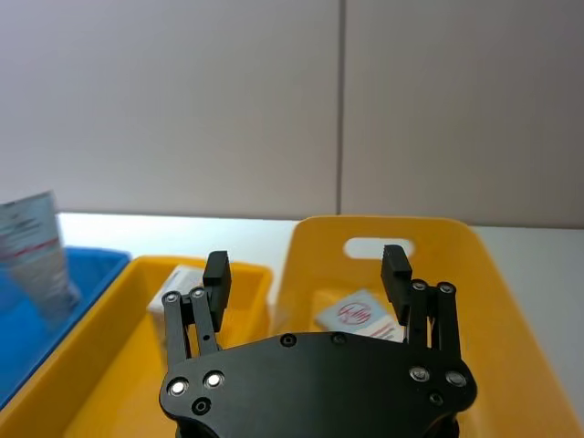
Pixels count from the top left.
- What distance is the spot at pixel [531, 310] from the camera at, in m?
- roughly 0.421 meters
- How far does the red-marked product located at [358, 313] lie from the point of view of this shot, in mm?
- roughly 412 millimeters
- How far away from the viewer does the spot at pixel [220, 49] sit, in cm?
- roughly 47.4 centimeters
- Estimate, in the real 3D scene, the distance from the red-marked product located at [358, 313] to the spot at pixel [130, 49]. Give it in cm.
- roughly 46.2 centimeters
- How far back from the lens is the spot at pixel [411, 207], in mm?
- roughly 580 millimeters
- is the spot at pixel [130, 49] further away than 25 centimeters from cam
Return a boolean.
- true
